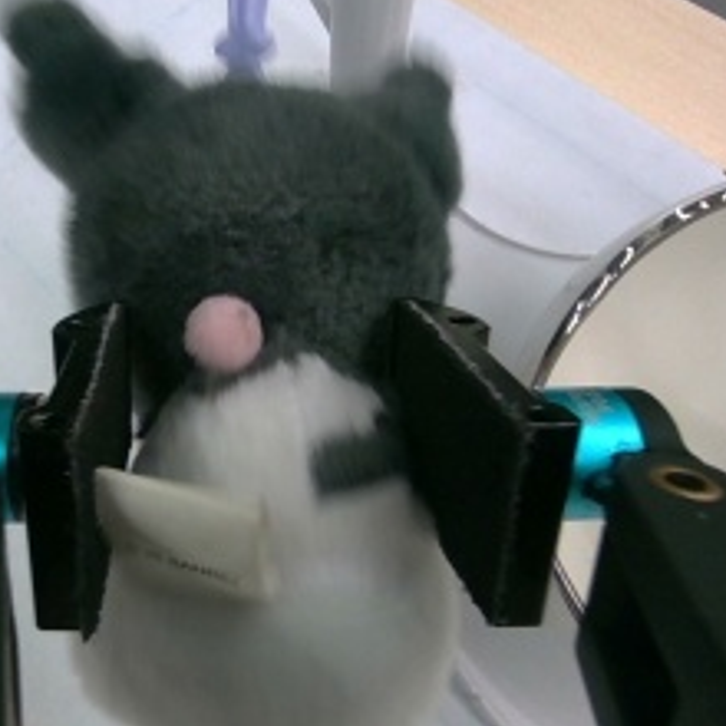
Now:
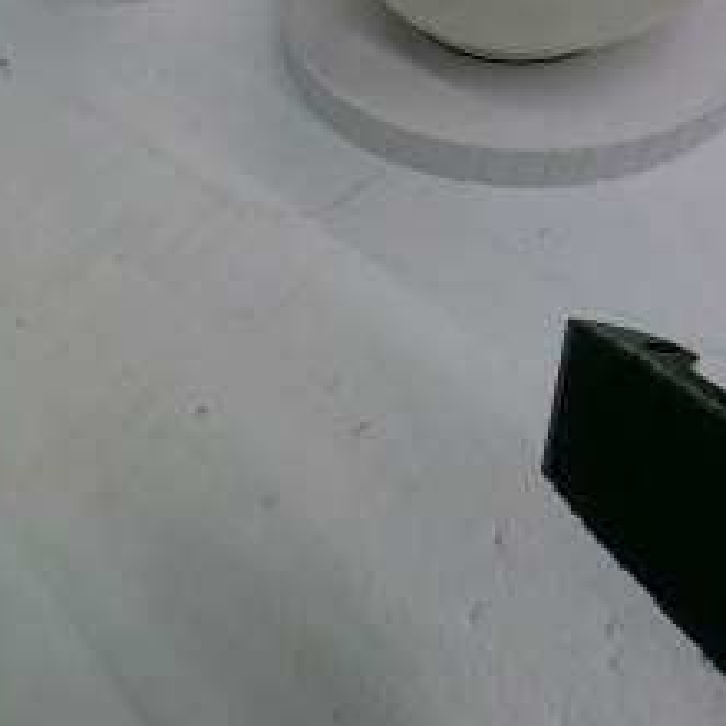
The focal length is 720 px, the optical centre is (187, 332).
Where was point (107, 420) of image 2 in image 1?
out of view
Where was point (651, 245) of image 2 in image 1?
out of view
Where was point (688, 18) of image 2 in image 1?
out of view
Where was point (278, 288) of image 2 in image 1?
out of view
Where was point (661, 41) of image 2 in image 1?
out of view
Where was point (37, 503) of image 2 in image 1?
out of view
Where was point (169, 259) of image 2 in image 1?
out of view
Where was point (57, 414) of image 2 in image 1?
out of view
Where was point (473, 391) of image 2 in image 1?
out of view
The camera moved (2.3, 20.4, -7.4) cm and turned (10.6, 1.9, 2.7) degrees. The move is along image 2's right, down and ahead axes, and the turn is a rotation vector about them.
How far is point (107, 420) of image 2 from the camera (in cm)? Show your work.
Same point in image 1: out of view, so can't triangulate
Depth by eye ~ 20.4 cm
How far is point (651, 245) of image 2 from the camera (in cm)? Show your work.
Same point in image 1: out of view, so can't triangulate
Depth by eye ~ 21.3 cm
